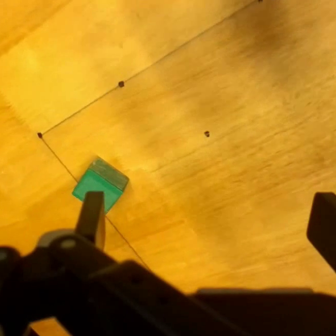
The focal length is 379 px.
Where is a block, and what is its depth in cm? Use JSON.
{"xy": [100, 180], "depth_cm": 36.2}
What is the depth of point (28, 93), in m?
0.363
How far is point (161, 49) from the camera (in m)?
0.316
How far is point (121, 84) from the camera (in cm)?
33.9
